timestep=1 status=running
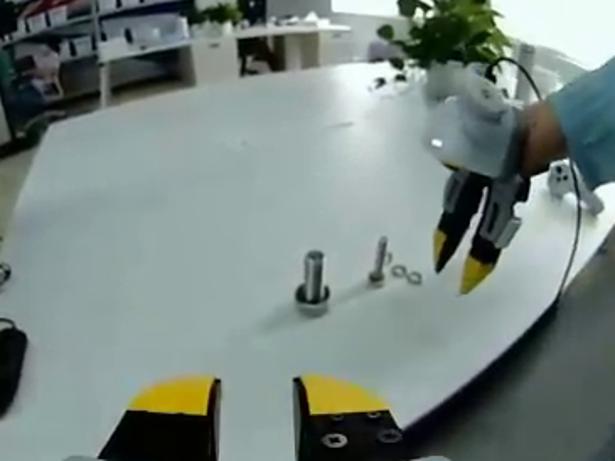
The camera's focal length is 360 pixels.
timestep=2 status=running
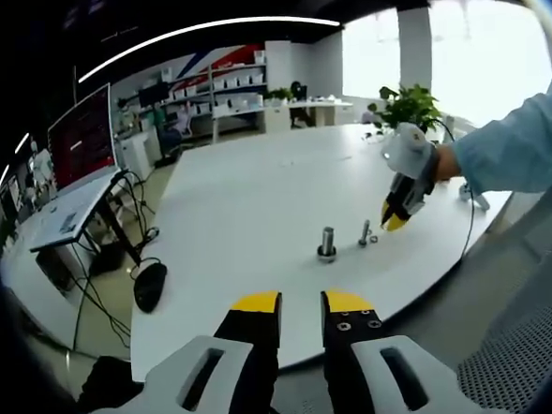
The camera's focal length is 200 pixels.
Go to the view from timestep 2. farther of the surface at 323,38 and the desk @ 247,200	surface at 323,38
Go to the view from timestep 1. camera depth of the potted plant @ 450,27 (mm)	840
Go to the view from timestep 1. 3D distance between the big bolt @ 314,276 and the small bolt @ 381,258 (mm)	95
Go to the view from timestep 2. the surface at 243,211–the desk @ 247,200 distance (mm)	48
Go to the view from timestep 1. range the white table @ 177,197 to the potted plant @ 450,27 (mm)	870
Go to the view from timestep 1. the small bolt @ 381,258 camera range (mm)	395
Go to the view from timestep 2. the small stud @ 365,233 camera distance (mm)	358
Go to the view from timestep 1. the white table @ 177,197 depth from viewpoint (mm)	544
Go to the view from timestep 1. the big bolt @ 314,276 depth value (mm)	339
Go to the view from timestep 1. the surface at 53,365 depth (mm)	282
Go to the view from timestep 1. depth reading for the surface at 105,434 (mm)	237
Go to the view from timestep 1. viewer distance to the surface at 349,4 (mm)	3624
